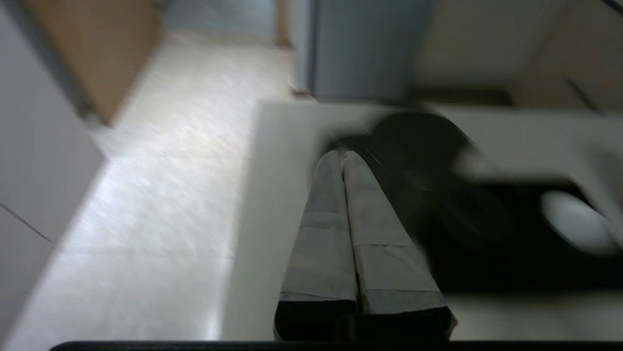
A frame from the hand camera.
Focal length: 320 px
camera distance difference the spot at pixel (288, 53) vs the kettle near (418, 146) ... 210.3 cm
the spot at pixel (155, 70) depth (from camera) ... 229.3 cm
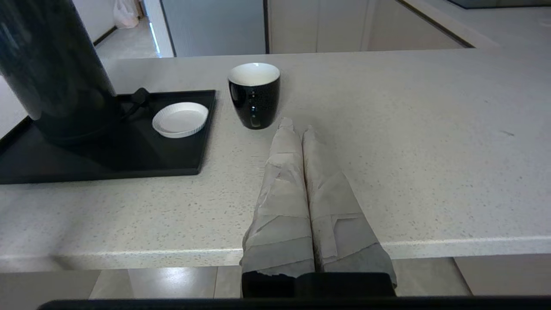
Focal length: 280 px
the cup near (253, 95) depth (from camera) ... 44.3 cm
